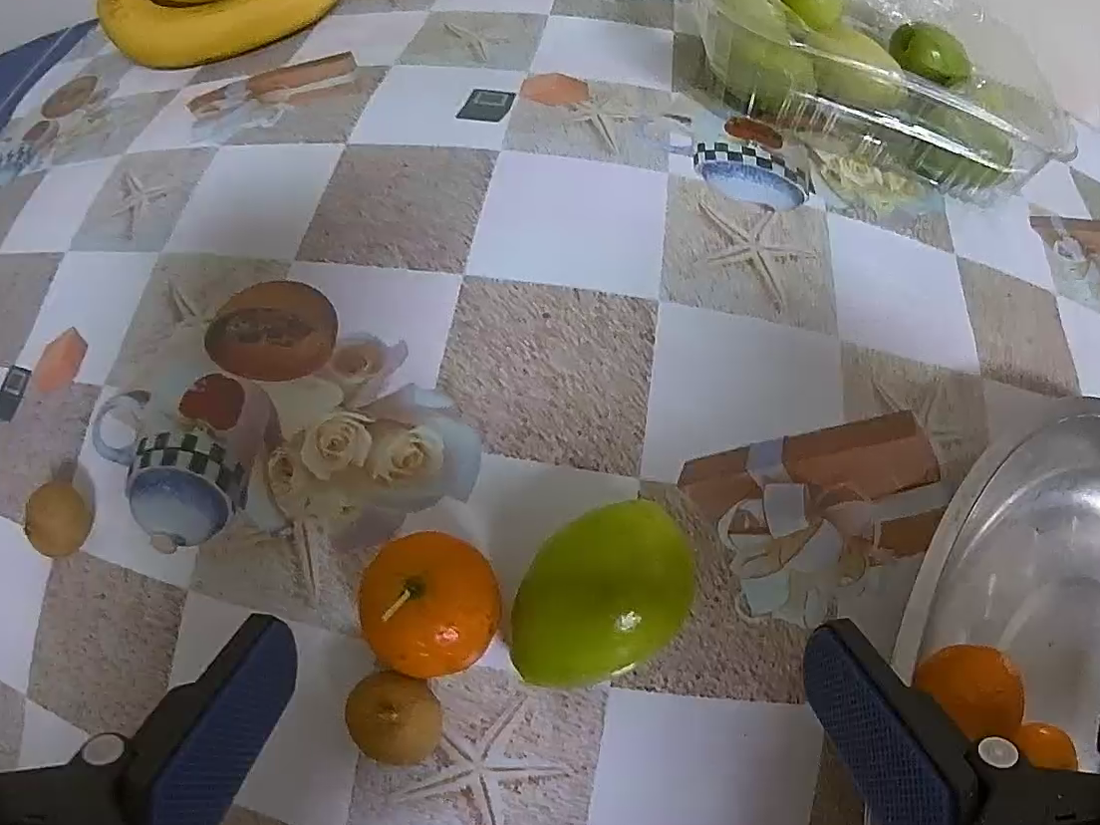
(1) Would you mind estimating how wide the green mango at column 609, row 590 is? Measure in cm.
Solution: Roughly 5.1cm.
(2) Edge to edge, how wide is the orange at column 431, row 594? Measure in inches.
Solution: Roughly 1.4in.
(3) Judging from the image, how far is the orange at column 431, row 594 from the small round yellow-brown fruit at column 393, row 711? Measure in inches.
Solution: Roughly 1.3in.
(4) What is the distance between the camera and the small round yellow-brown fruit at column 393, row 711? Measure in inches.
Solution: Roughly 5.4in.
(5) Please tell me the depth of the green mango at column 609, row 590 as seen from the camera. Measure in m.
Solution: Roughly 0.138m.
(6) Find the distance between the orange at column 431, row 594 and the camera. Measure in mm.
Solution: Roughly 142mm.
